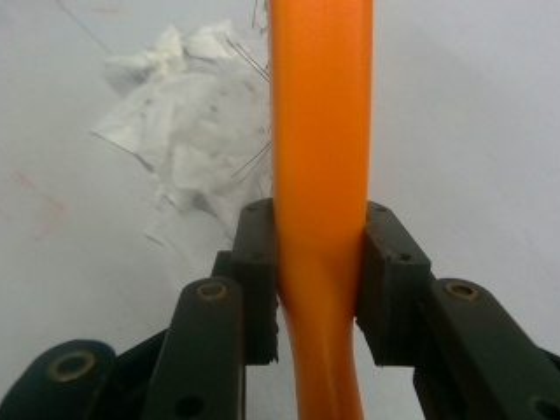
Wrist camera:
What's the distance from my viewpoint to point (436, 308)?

About 0.069 m.

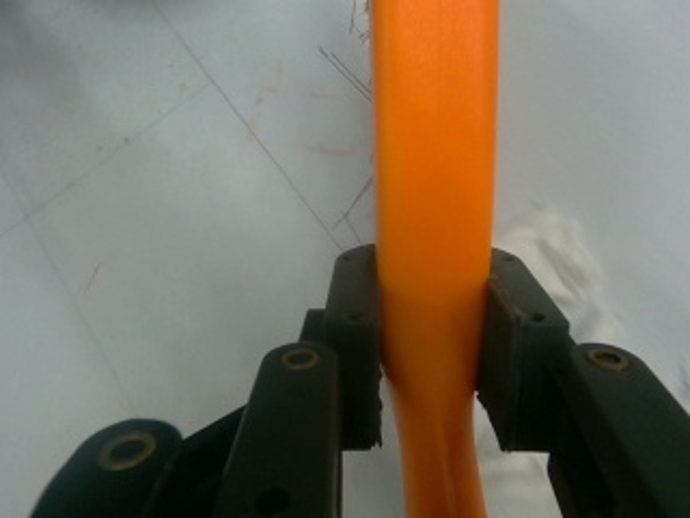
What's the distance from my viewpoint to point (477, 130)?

About 0.080 m.

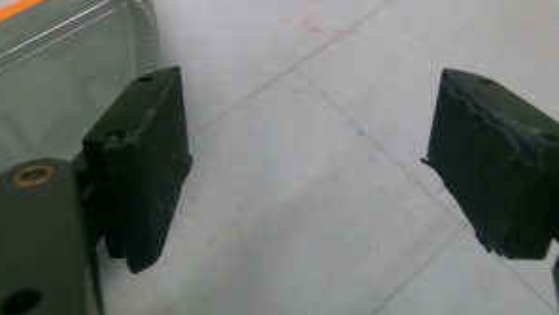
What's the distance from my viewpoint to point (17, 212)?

About 0.068 m.

